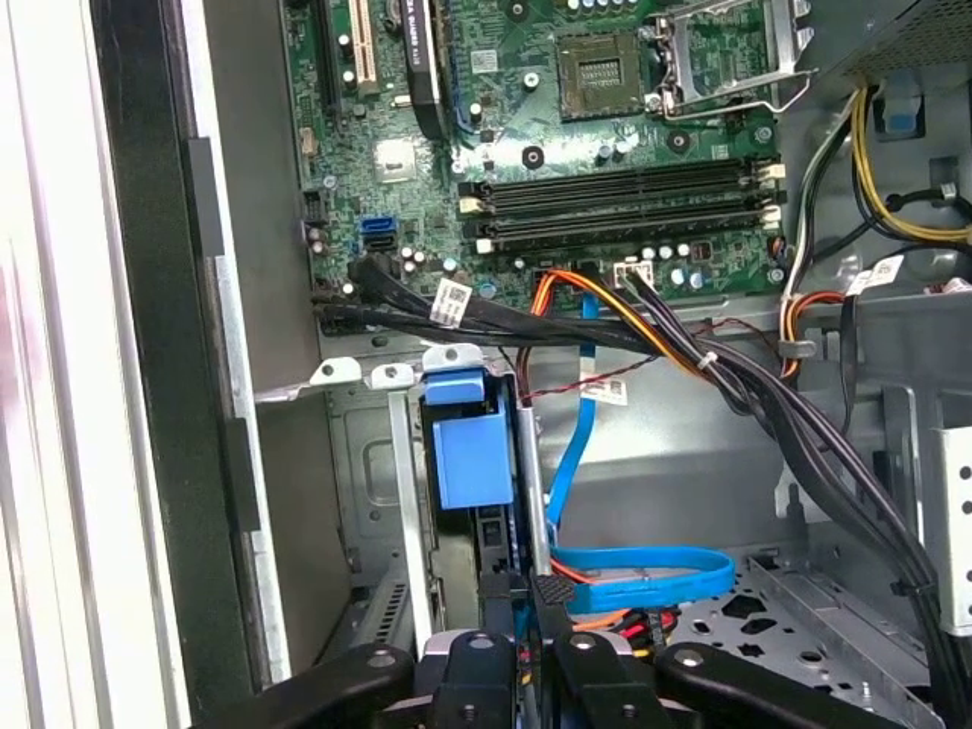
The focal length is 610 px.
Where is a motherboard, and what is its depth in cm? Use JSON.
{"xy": [488, 143], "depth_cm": 31.3}
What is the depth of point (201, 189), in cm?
16.3
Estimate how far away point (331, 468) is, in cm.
32.6
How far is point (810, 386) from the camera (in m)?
0.284
